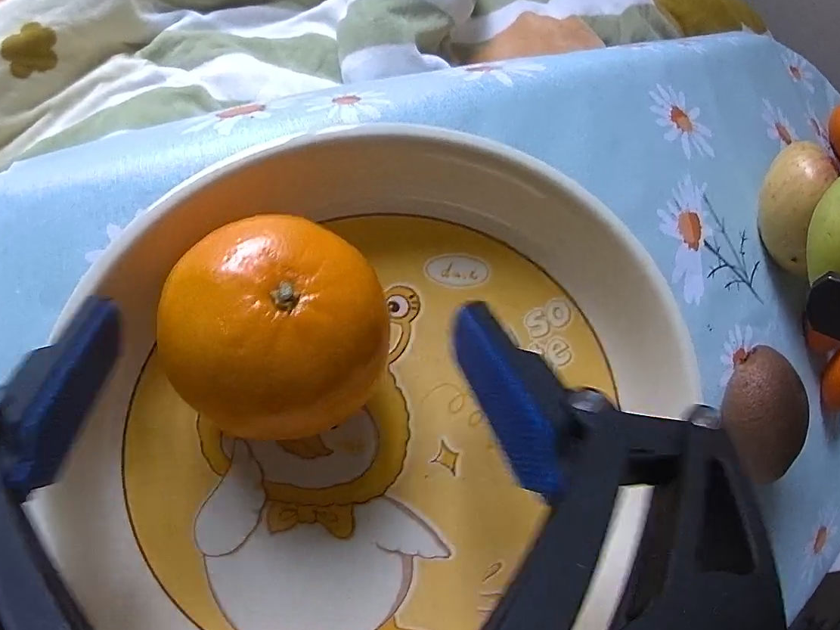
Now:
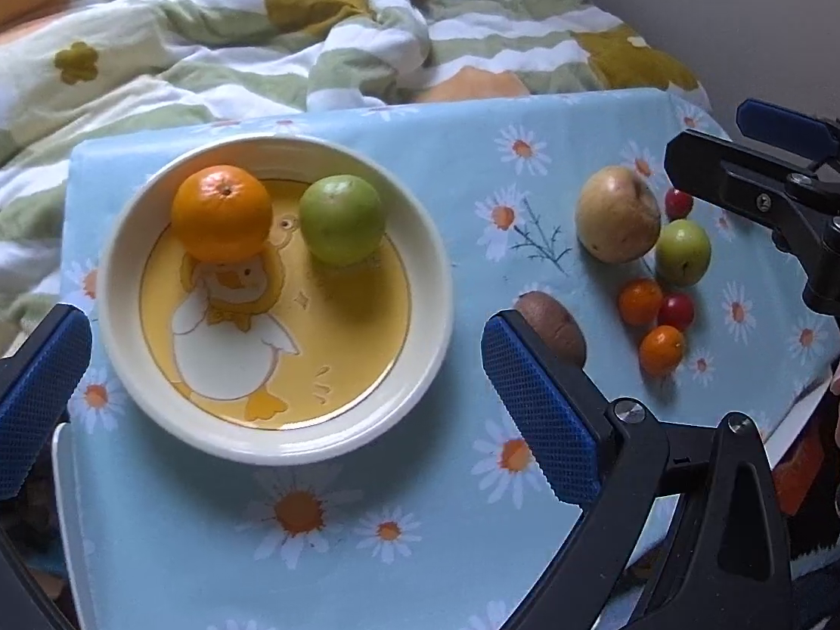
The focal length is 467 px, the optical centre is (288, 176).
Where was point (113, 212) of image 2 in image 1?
[51, 310]
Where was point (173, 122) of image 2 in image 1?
[158, 116]
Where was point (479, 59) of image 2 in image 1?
[534, 4]
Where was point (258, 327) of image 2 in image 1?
[370, 524]
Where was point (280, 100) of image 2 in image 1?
[302, 69]
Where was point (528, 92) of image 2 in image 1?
[600, 41]
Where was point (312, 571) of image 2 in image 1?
out of view
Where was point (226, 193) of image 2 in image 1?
[286, 305]
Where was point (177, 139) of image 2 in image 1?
[162, 147]
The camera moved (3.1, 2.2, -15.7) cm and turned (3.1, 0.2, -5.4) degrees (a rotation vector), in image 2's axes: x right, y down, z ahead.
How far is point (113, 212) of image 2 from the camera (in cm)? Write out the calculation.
Same point in image 1: (51, 310)
Lens distortion: too large to triangulate
Estimated depth: about 30.1 cm
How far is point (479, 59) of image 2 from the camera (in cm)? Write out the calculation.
Same point in image 1: (534, 4)
Lens distortion: too large to triangulate
Estimated depth: about 67.8 cm
